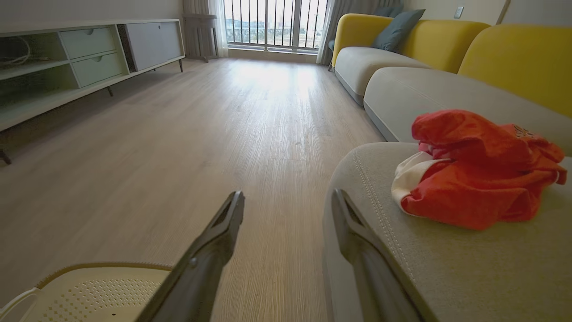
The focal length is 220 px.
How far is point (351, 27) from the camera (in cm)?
247.9
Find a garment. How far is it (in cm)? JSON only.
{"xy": [469, 184], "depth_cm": 25.0}
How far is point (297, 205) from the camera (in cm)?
80.2
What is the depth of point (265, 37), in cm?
354.8
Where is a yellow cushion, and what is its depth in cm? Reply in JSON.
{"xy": [519, 54], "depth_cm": 105.9}
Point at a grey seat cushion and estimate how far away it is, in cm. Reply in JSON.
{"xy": [489, 275], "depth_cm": 21.1}
